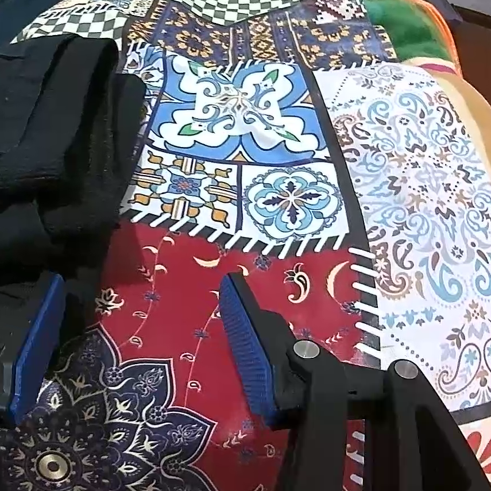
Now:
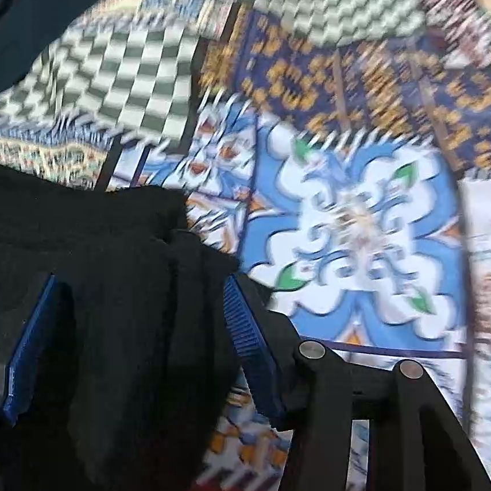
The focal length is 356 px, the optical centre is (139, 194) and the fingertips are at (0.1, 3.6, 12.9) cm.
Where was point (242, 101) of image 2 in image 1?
[155, 46]
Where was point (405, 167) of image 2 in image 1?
[272, 72]
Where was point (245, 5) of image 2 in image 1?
out of view
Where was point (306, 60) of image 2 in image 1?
[208, 31]
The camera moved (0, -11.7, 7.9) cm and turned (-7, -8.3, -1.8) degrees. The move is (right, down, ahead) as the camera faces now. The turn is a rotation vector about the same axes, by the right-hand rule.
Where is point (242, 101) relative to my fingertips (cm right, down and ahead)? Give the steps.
In image 1: (155, 46)
Lens distortion: too large to triangulate
Depth ≈ 21.0 cm
Right of the camera ≈ 6.4 cm
Down from the camera ≈ -5.8 cm
Offset = (right, down, depth) - fingertips = (6.4, -5.8, 21.0) - (0.1, 3.6, 12.9) = (6.3, -9.4, 8.1) cm
Between the fingers? no
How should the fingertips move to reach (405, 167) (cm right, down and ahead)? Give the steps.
In image 1: (272, 72)
Lens distortion: too large to triangulate
Depth ≈ 16.5 cm
Right of the camera ≈ 15.7 cm
Down from the camera ≈ -1.6 cm
Offset = (right, down, depth) - fingertips = (15.7, -1.6, 16.5) - (0.1, 3.6, 12.9) = (15.6, -5.2, 3.6) cm
Between the fingers? no
